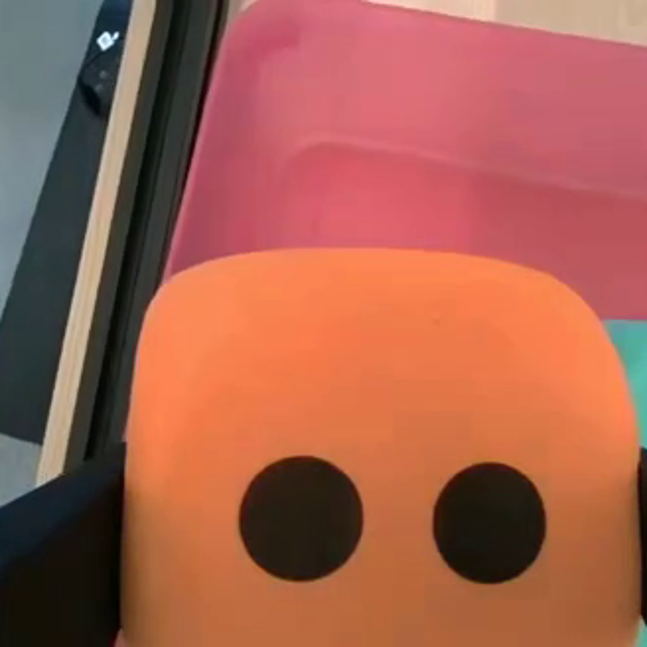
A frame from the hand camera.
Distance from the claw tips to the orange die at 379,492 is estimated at 2.4 centimeters.
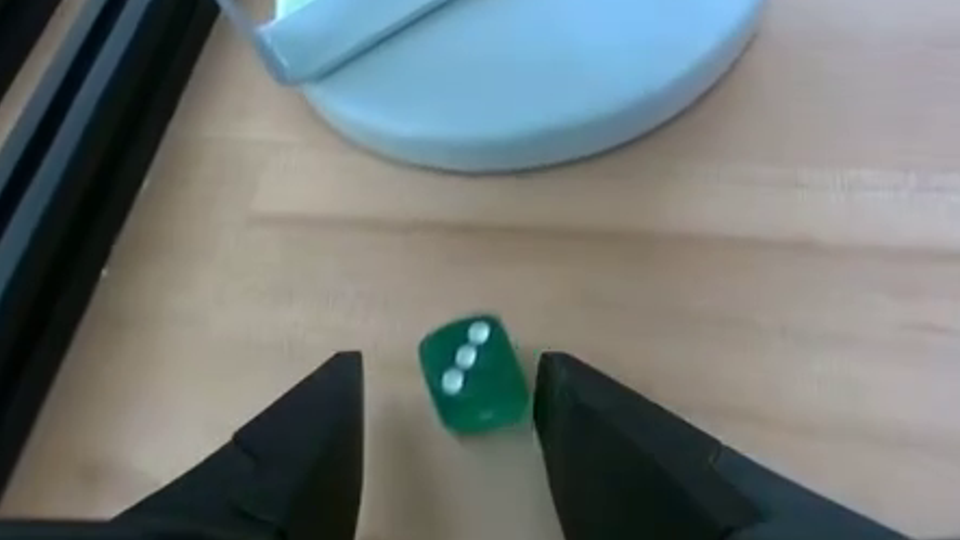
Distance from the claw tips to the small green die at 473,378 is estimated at 0.4 centimeters.
